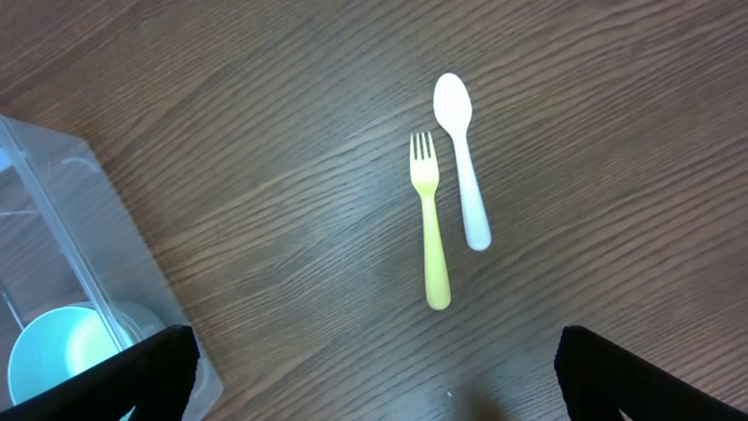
- If the left side of the image is trimmed away right up to the gripper, is the white handle removed?
- No
- If the gripper moved left, as seen from its wrist camera, would that carry it toward the white handle?
- No
